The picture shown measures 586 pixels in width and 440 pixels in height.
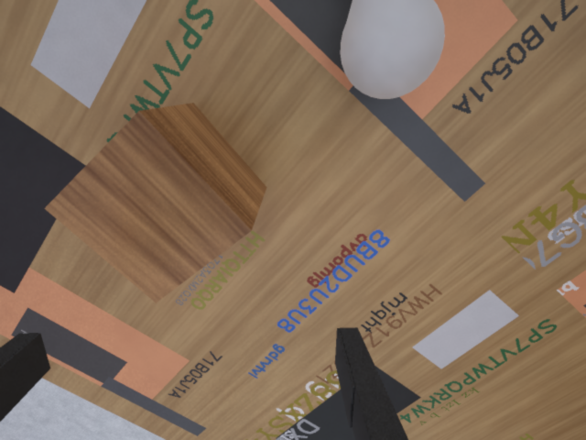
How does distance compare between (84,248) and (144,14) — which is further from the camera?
(84,248)

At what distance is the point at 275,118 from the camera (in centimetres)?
13.6

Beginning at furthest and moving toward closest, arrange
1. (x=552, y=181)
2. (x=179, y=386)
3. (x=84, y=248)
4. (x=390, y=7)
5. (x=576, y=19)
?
(x=179, y=386), (x=84, y=248), (x=552, y=181), (x=576, y=19), (x=390, y=7)

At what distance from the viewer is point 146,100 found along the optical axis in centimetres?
13.5

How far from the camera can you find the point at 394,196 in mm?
149

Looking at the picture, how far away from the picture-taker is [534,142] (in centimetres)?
13.7

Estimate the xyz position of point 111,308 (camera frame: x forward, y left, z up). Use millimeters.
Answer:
(181, 106, -52)

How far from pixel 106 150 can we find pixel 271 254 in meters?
0.091

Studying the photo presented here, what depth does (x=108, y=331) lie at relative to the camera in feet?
0.615

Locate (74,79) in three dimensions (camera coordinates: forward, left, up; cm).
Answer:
(13.2, 9.3, 6.0)

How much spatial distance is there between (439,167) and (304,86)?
0.072 m

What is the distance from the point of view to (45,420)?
120.0 cm

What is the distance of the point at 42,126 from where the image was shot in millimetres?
140

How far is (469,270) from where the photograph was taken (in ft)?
0.538

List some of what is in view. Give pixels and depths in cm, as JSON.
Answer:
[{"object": "cube", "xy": [162, 198], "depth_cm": 10.0}, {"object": "bulb", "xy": [391, 45], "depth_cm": 9.4}]

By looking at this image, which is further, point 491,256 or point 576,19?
point 491,256

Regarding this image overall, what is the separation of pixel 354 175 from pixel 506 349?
14.4 centimetres

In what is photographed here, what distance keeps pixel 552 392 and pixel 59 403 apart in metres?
1.530
